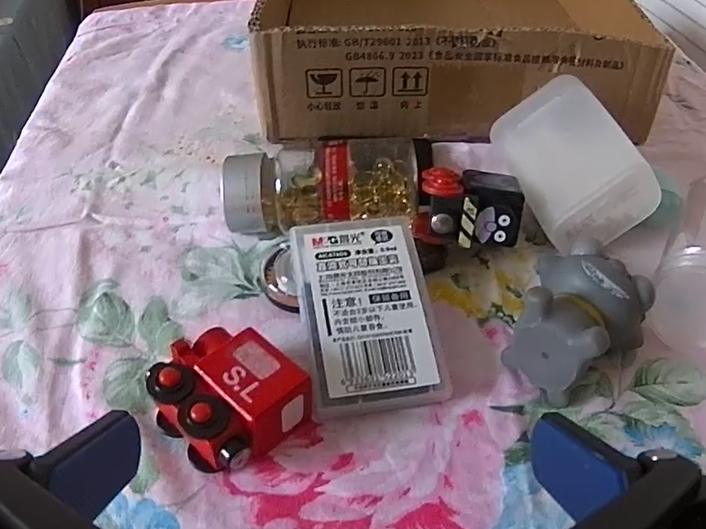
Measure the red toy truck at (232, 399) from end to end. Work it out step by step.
Physical size ≈ 5.6 cm
Opposite edges: (178, 340), (275, 446)
Size in pixels = √((275 − 178)² + (446 − 340)²) = 144 px
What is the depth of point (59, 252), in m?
0.302
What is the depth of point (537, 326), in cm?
22.5
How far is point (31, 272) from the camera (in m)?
0.294
